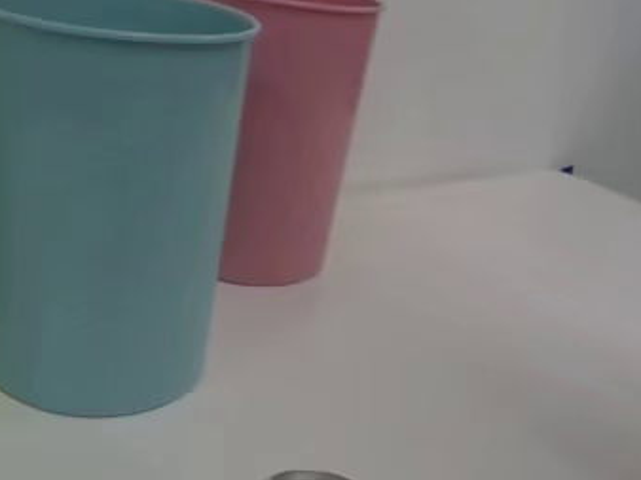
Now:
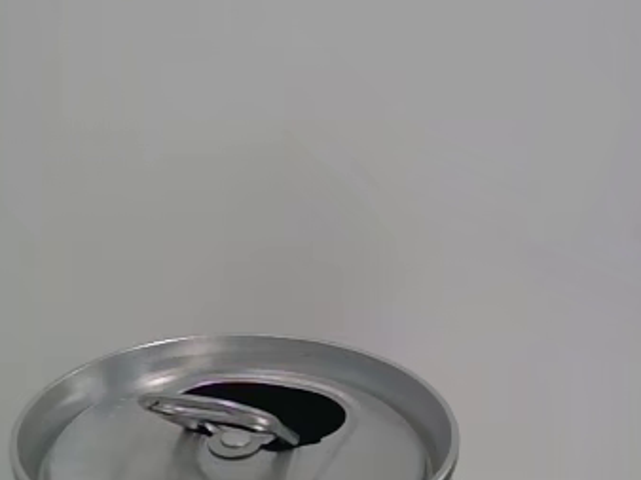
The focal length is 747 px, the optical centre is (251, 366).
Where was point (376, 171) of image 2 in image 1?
out of view
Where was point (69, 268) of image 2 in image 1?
out of view
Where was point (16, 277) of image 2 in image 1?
out of view
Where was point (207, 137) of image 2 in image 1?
out of view
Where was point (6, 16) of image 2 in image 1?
out of view
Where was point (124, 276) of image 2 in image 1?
out of view
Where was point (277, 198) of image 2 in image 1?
out of view
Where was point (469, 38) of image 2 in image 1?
out of view
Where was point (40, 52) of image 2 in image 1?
out of view
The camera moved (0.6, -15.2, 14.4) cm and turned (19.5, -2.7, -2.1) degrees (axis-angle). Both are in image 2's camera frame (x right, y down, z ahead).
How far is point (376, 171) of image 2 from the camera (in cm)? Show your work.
Match in image 1: out of view, so can't triangulate
Depth ≈ 53.1 cm
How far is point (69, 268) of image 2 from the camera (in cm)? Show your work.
Match in image 1: out of view, so can't triangulate
Depth ≈ 44.1 cm
